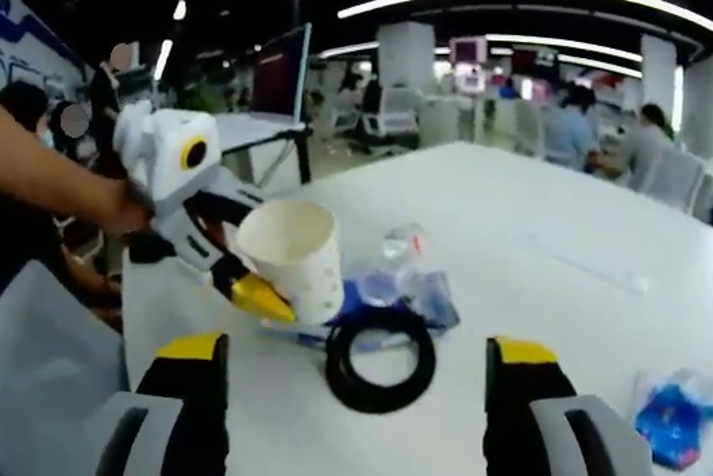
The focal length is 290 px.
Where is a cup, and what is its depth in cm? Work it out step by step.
Location: (286, 235)
Edge pixels: (263, 205), (342, 301)
Size in pixels = √((342 − 263)² + (301 − 205)²) = 124 px
Real size ≈ 9.2 cm
Distance from the camera = focal length × real size ÷ size in pixels = 290 × 9.2 ÷ 124 = 21.5 cm
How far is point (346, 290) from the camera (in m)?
0.331
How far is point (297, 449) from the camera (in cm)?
16.8
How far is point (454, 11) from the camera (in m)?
4.355
